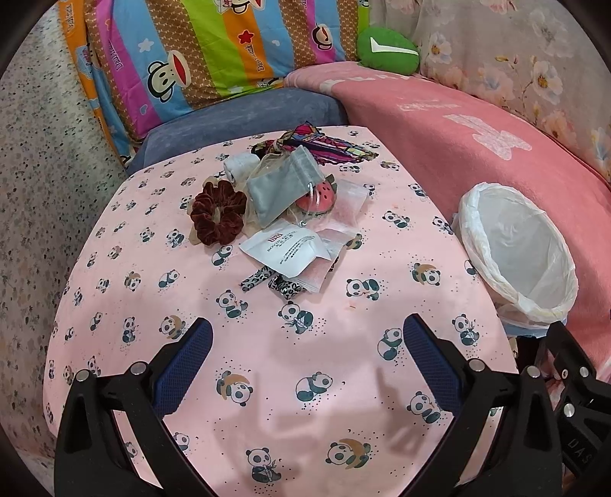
[request] hey which is further back, the point at (332, 318) or the point at (189, 145)
[reply] The point at (189, 145)
[request] Compute the depth difference, the point at (327, 93) minus the point at (403, 112). [inches] Round it. Say it as you would aloud.
[reply] Ten inches
[request] How far off is the point at (276, 192) from the point at (332, 318)? [inches] Round it. Say it as you would aloud.
[reply] Six inches
